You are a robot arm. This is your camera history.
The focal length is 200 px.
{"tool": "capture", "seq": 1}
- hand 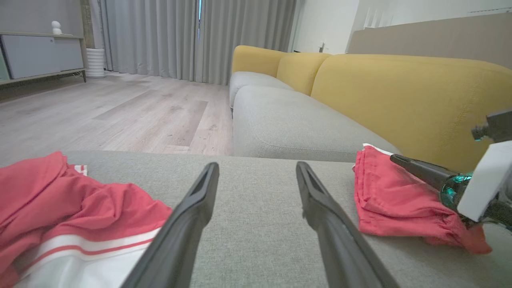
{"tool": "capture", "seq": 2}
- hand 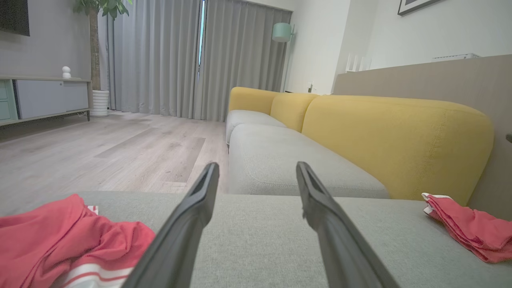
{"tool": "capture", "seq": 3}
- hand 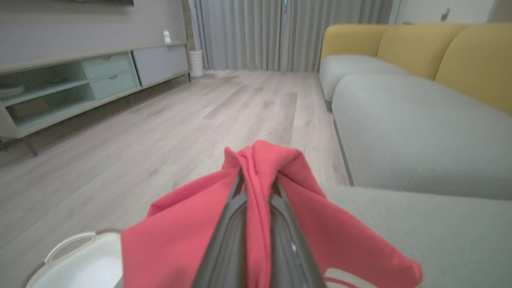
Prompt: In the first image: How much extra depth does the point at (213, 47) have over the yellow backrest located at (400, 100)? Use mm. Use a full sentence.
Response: The camera's distance to the point at (213, 47) is greater than its distance to the yellow backrest located at (400, 100) by 2403 millimeters.

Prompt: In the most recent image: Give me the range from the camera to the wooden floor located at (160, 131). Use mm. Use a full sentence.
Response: The camera sees the wooden floor located at (160, 131) at a depth of 1367 millimeters.

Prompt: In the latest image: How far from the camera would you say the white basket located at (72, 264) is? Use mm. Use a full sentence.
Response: The estimated depth of the white basket located at (72, 264) from the camera is 512 millimeters.

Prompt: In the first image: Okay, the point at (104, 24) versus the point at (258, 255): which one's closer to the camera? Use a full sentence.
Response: Measured from the camera, the closer of the point at (104, 24) and the point at (258, 255) is the point at (258, 255).

